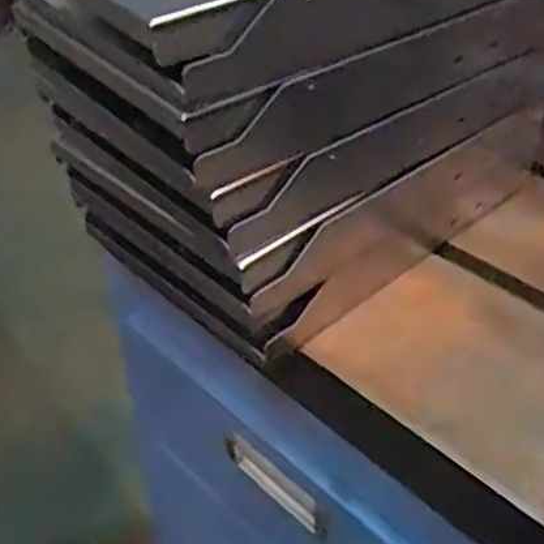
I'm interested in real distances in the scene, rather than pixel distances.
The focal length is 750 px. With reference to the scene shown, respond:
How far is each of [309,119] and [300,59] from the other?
0.114ft

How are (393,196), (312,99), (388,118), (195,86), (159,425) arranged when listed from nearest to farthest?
(195,86), (312,99), (388,118), (393,196), (159,425)

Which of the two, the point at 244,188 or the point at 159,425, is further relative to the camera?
the point at 159,425

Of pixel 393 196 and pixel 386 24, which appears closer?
pixel 386 24

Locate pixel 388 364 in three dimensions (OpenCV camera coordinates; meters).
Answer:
(0.071, 0.056, 0.459)

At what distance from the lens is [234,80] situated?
0.368m

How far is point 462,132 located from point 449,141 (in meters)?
0.014

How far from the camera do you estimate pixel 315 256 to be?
45.4 centimetres

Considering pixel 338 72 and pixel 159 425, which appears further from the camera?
pixel 159 425

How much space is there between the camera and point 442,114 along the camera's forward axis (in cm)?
48.1

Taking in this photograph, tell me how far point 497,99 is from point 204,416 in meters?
0.347

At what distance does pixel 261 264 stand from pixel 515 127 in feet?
0.826

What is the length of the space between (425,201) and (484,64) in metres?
0.101

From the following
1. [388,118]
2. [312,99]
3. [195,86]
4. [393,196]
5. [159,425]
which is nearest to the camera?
[195,86]

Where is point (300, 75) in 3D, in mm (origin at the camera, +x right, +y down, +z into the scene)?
(15, -103, 389)

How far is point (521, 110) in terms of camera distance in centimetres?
55.0

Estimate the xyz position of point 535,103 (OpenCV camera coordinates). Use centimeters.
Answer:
(20.0, -12.7, 56.0)

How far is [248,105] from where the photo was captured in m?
0.379

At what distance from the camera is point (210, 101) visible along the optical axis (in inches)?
14.37

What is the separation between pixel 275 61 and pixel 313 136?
2.05 inches

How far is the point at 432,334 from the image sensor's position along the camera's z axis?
0.468m

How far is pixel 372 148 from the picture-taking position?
44.6 centimetres

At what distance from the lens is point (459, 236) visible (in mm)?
593
